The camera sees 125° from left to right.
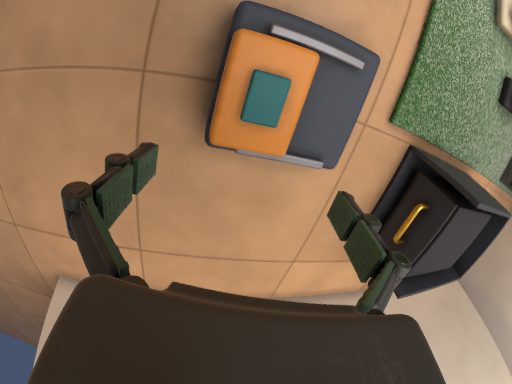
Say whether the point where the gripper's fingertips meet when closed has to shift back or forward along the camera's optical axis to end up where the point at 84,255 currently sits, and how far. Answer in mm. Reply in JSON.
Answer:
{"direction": "back", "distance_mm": 102}

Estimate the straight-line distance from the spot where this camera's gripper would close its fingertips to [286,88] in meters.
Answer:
0.09

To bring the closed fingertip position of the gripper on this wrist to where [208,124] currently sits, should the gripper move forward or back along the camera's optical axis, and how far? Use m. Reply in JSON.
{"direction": "forward", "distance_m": 0.077}

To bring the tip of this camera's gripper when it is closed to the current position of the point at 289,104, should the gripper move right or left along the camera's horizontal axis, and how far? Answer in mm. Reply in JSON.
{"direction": "right", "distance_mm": 36}

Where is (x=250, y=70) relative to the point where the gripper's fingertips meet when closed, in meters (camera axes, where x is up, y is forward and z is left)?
(0.095, 0.010, -0.001)

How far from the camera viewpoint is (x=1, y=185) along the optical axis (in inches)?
10.16

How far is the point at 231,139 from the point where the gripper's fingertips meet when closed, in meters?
0.06

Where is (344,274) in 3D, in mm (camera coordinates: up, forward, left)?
(-225, 581, -241)

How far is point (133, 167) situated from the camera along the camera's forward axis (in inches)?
4.96

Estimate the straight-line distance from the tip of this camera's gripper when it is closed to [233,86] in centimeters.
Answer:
8.5

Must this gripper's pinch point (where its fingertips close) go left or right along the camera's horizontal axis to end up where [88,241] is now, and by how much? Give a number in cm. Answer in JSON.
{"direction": "left", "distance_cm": 5.7}

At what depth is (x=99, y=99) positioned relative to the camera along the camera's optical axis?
240 millimetres

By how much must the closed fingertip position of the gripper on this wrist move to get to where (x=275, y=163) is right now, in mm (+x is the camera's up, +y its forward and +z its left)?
(35, 173, -34)

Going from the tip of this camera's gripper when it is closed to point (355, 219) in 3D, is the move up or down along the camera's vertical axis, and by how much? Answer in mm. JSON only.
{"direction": "down", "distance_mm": 26}

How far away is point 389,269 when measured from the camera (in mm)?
100

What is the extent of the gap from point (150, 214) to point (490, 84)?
74.5 centimetres

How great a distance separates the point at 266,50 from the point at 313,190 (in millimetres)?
259

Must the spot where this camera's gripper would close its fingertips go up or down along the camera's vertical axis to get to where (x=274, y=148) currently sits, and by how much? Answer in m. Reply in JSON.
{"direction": "up", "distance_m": 0.036}

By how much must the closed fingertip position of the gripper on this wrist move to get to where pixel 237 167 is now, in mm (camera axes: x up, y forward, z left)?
(28, 167, 21)

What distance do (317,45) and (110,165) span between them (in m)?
0.21
